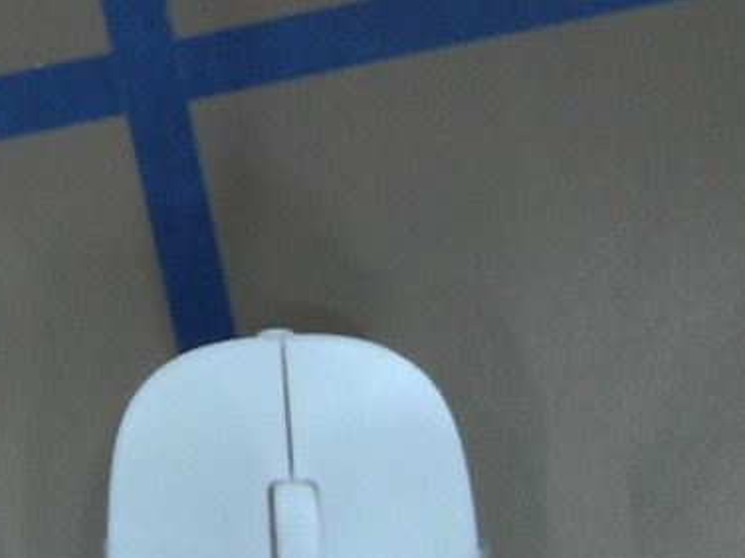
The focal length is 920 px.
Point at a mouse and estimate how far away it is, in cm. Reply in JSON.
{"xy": [294, 521], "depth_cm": 13.6}
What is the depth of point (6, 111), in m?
0.149
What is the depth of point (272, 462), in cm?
13.6
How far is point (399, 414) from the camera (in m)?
0.139
